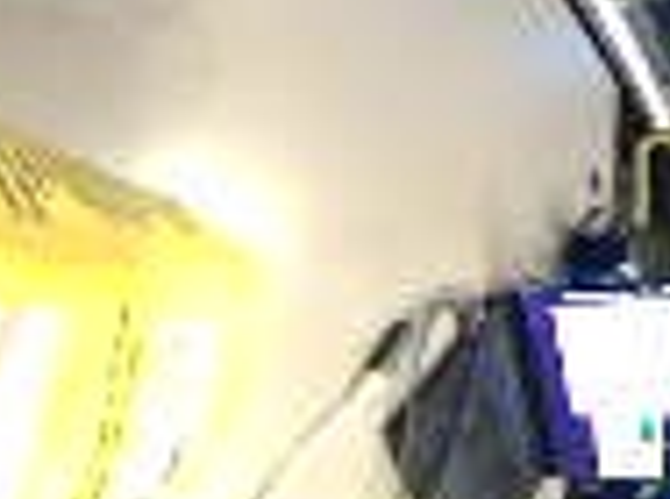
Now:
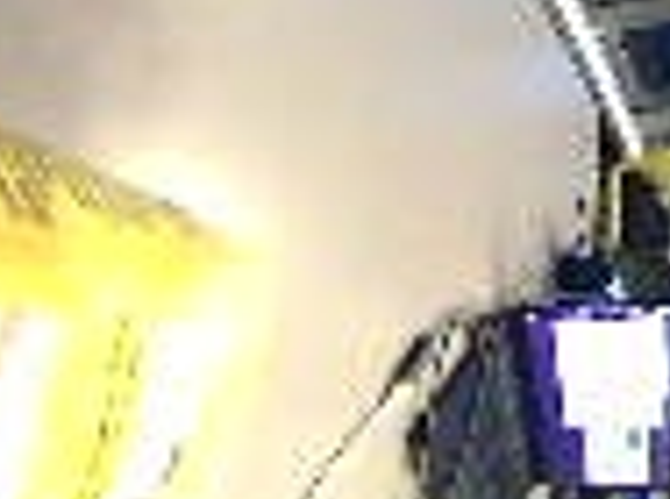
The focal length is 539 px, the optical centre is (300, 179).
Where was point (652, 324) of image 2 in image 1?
[663, 306]
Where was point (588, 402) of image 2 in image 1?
[595, 389]
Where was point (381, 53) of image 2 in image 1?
[346, 17]
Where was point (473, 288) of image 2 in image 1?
[468, 272]
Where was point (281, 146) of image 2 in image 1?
[223, 117]
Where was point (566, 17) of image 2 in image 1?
out of view
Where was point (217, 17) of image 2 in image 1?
out of view
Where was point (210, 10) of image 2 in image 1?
out of view
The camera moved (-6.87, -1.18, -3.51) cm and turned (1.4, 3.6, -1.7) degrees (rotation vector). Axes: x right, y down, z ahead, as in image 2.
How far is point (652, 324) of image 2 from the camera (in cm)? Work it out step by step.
Match in image 1: (663, 306)
Lens distortion: too large to triangulate
Depth by eye ≈ 59.4 cm
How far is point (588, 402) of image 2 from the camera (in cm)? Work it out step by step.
Match in image 1: (595, 389)
Lens distortion: too large to triangulate
Depth by eye ≈ 68.4 cm
